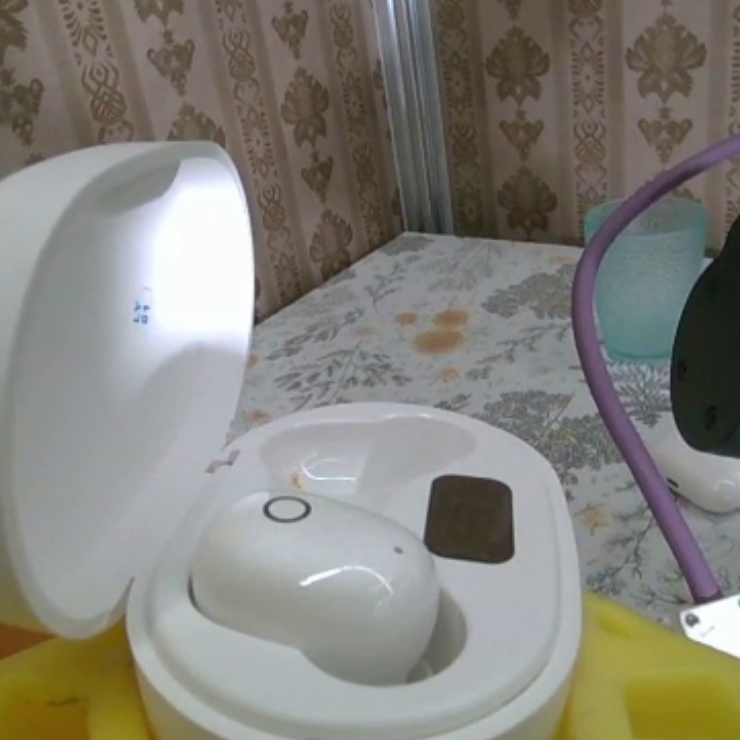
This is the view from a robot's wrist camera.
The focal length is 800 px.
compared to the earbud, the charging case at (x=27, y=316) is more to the left in this shot.
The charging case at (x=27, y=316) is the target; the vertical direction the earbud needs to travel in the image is up.
